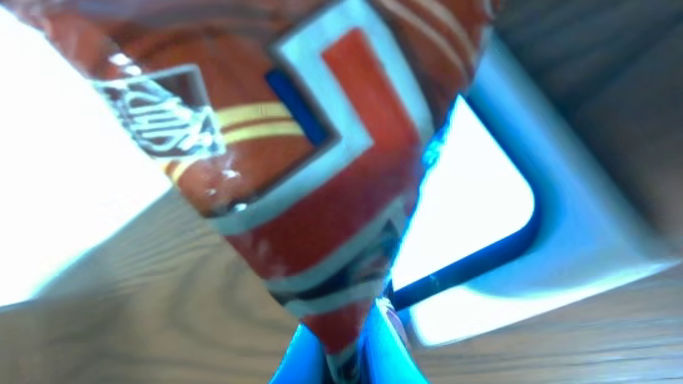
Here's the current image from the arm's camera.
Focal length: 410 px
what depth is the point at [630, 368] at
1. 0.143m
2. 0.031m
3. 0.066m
1
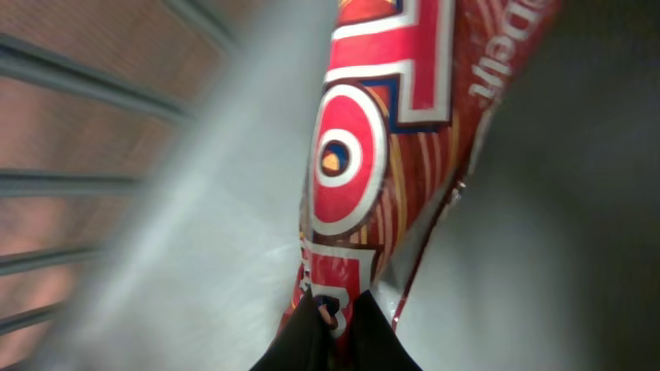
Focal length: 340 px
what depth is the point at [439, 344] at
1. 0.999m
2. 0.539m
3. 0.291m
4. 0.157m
4
